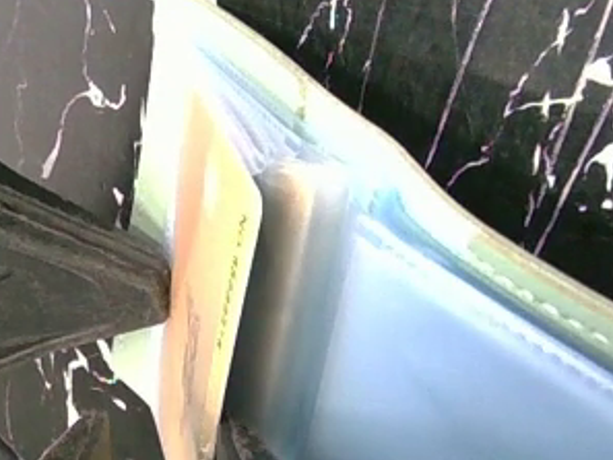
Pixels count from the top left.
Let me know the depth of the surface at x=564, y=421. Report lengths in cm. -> 11.3 cm.
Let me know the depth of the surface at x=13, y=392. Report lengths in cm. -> 27.5 cm.
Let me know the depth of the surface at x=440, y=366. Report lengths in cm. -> 12.5 cm.
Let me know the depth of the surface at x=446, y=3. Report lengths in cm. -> 13.4 cm.
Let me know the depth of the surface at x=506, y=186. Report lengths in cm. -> 13.2 cm.
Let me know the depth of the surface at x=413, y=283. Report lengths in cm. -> 12.6 cm.
